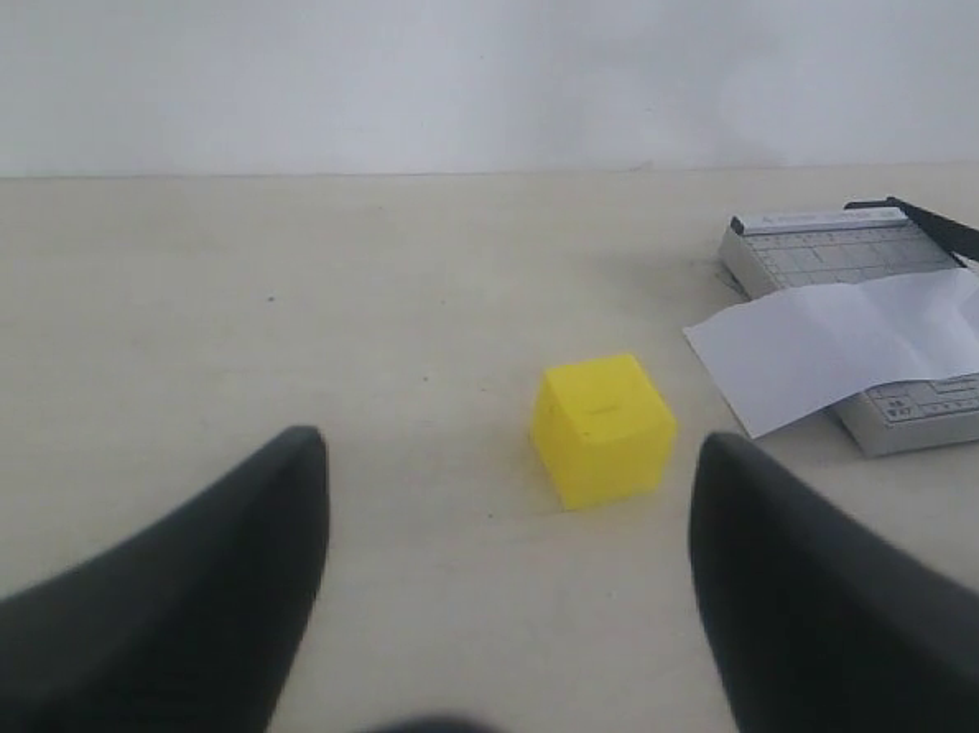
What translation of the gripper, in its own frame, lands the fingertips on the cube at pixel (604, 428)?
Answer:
5.5 cm right, 15.1 cm down, 28.7 cm forward
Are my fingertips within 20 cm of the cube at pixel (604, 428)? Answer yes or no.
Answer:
No
